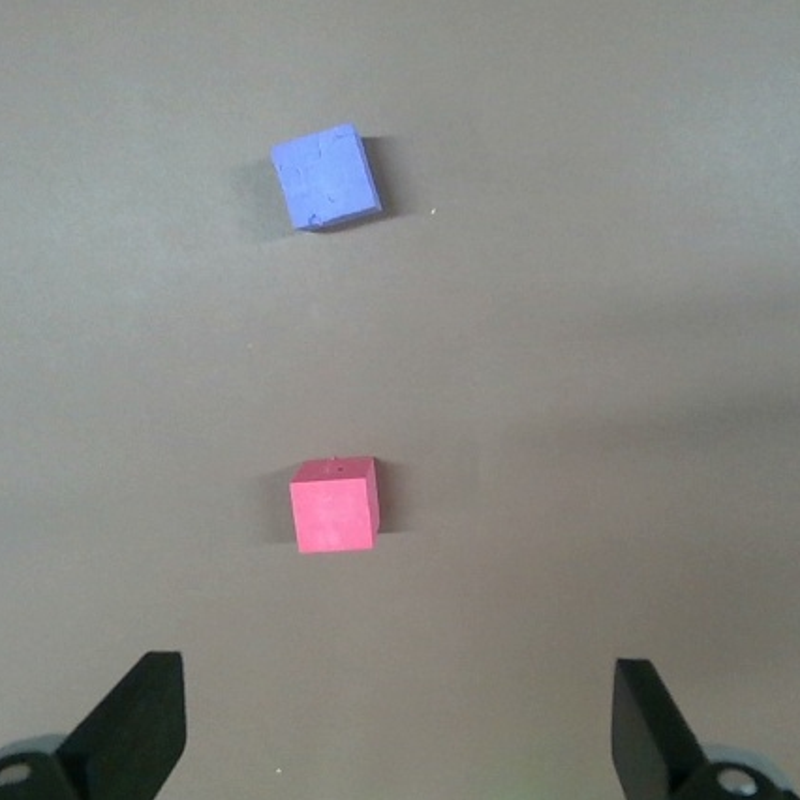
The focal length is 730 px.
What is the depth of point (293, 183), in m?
0.512
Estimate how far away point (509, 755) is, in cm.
68.5
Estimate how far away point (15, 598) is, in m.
0.646
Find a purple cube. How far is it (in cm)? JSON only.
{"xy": [329, 177], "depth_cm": 51.2}
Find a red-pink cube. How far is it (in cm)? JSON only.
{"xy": [337, 507], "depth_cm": 56.7}
